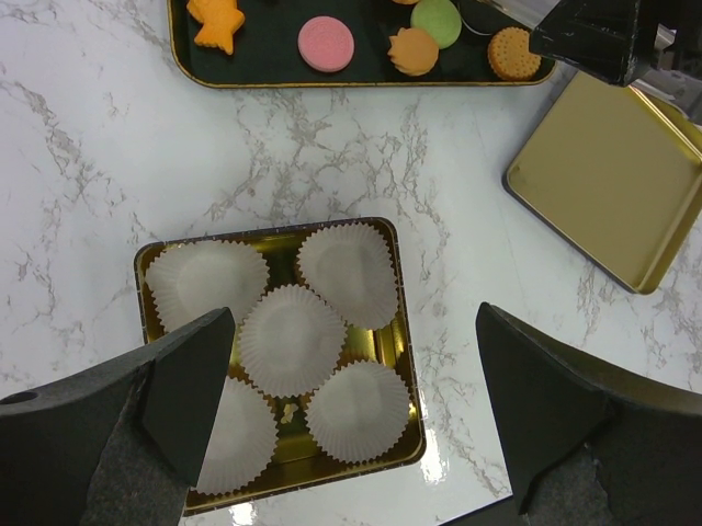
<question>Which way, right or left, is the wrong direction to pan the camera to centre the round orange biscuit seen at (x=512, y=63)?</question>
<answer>Left.</answer>
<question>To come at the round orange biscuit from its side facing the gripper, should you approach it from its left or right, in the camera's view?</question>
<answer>Left.</answer>
